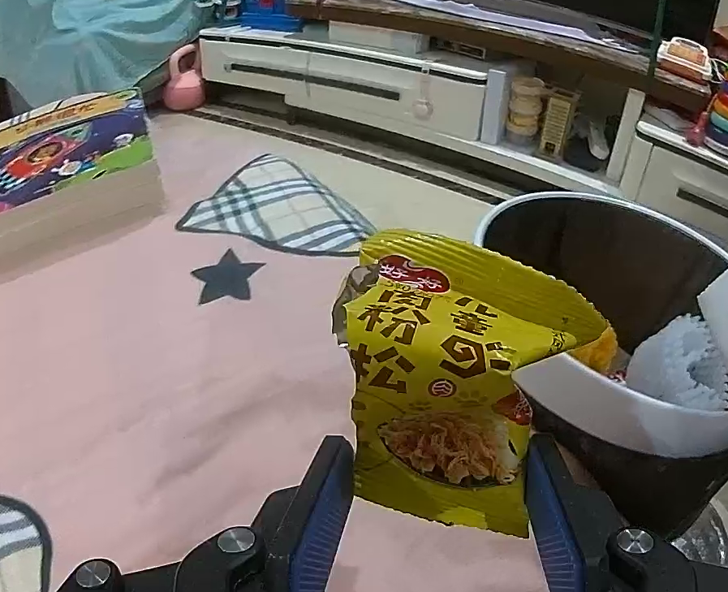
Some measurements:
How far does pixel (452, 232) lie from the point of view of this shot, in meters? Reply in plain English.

From the viewpoint of this photo, pixel (452, 232) is 1.202 m away.

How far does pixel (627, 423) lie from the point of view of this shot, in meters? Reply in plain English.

From the viewpoint of this photo, pixel (627, 423) is 0.182 m away.

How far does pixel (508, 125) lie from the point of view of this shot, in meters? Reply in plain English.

From the viewpoint of this photo, pixel (508, 125) is 1.288 m away.

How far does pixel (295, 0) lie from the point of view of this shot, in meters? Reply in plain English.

From the viewpoint of this photo, pixel (295, 0) is 1.415 m away.

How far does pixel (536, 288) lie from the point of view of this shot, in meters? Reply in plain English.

From the viewpoint of this photo, pixel (536, 288) is 0.114 m away.

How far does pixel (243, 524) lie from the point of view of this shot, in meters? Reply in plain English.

From the viewpoint of this photo, pixel (243, 524) is 0.183 m away.

